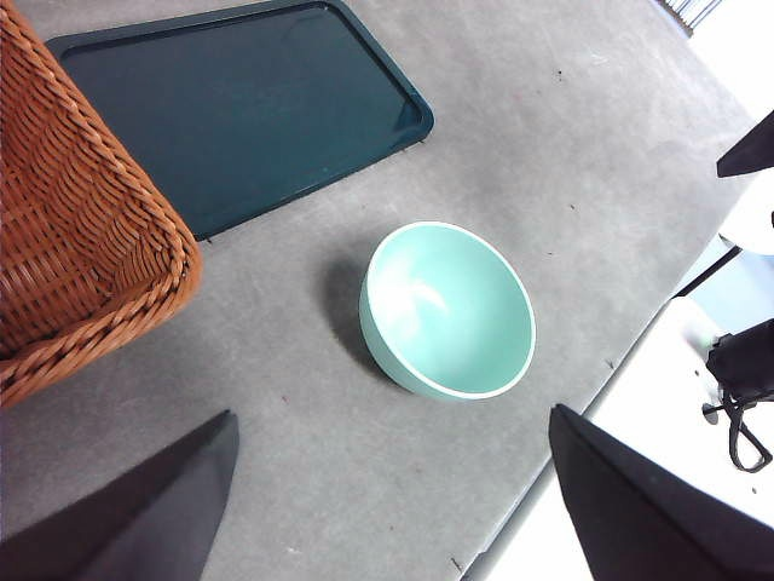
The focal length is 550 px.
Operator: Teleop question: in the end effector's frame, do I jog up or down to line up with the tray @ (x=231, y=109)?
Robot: Move up.
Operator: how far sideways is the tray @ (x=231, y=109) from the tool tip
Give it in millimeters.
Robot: I'd say 119 millimeters left.
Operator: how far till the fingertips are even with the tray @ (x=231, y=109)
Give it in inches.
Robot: That'd be 12 inches.
